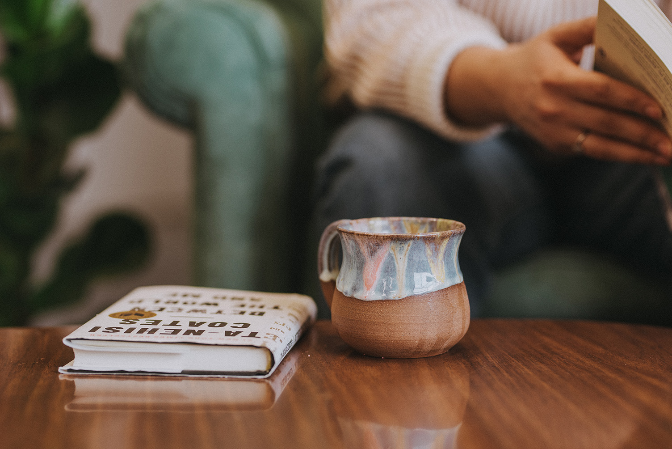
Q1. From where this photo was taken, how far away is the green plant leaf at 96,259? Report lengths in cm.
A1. 123.5 cm

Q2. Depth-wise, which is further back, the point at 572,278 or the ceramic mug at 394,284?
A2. the point at 572,278

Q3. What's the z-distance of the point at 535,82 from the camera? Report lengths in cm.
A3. 62.0 cm

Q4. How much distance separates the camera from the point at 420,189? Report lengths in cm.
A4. 72.4 cm

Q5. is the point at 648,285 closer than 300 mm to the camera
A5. no

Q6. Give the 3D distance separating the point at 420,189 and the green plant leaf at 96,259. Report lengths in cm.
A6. 70.6 cm

